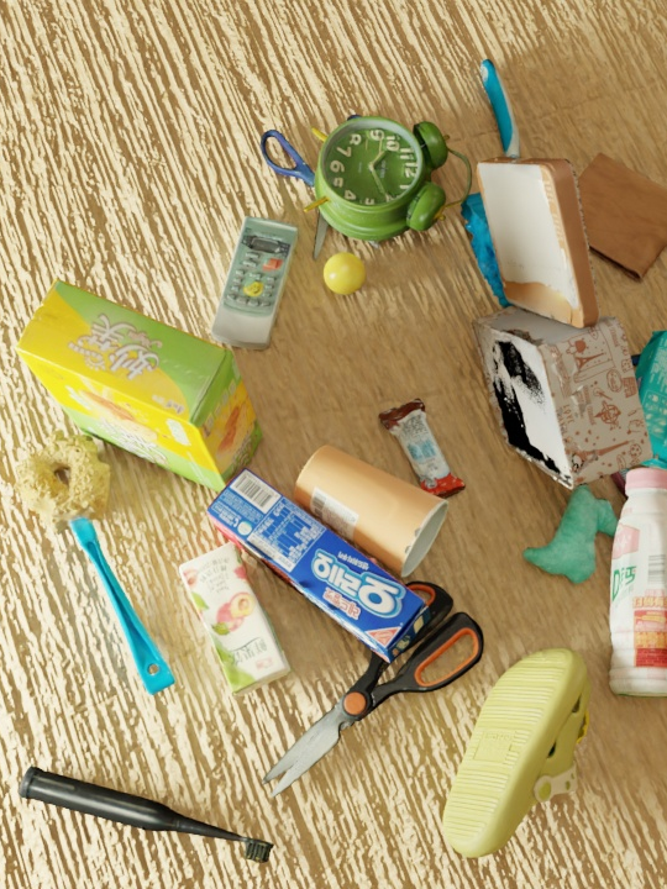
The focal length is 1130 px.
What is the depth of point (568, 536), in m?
1.011
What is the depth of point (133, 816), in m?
0.919
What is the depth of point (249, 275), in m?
1.089
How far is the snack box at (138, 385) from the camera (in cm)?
95.5
